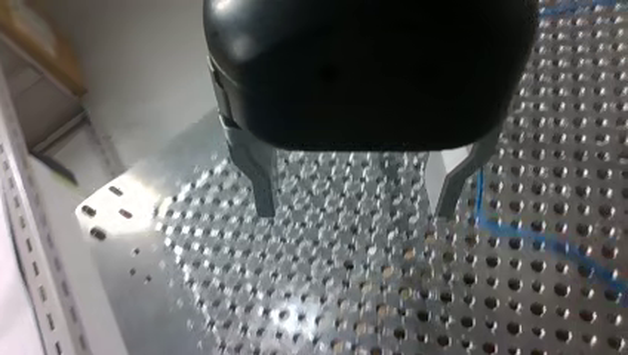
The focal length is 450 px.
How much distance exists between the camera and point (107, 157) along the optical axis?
1.403 metres

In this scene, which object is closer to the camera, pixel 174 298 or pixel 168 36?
pixel 174 298

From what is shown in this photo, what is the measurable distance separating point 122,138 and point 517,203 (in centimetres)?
135.2

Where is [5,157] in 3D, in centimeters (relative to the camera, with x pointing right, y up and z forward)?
(-58.3, 6.3, 83.6)

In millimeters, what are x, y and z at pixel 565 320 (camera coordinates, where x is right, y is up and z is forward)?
(154, -81, 283)

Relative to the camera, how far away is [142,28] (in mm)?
1648

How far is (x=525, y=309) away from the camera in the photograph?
0.291 metres

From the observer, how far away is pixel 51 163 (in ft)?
3.898

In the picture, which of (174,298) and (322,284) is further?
(174,298)

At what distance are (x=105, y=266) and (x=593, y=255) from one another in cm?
37.8

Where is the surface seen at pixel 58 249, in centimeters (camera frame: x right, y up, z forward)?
(-43.6, -9.7, 75.6)

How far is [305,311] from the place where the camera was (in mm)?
329

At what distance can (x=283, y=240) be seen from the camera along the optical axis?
0.361 metres

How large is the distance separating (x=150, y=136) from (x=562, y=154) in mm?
1291

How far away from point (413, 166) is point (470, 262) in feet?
0.283

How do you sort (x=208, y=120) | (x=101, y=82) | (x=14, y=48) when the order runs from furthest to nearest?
(x=101, y=82) → (x=14, y=48) → (x=208, y=120)

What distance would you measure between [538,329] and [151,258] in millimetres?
299

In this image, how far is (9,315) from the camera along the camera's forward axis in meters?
0.672

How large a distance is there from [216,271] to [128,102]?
1.304 meters

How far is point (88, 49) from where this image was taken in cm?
167.3

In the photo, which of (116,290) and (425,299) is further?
(116,290)

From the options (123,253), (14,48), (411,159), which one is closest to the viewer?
(411,159)

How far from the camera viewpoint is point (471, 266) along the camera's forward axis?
311 millimetres
